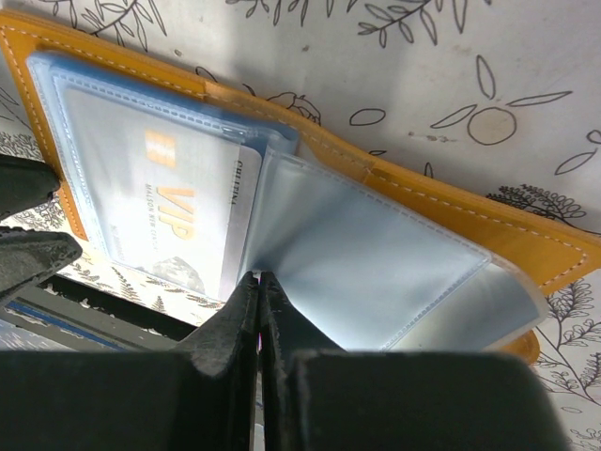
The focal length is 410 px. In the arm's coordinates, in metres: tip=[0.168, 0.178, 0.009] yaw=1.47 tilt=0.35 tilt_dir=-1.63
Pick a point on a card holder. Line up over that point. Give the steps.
Card holder: pixel (555, 253)
Going straight down, the gripper lands at: (266, 263)
Error right in the picture ≈ 0.076 m
Error up in the picture ≈ 0.047 m
Picture right, in the arm's axes = (cos(yaw), sin(yaw)) = (cos(1.47), sin(1.47)) = (0.101, 0.995)
Picture up, in the arm's axes = (-sin(yaw), cos(yaw)) = (-0.995, 0.101)
Move = error right × picture right + error up × picture up = 0.076 × (0.101, 0.995) + 0.047 × (-0.995, 0.101) = (-0.039, 0.080) m
Goal = tip + move = (0.168, 0.178) + (-0.039, 0.080) = (0.129, 0.258) m
Distance to move = √((-0.039)² + 0.080²) = 0.089 m
Lined up before moving (within 0.02 m)? 0.089 ≥ 0.02, so no
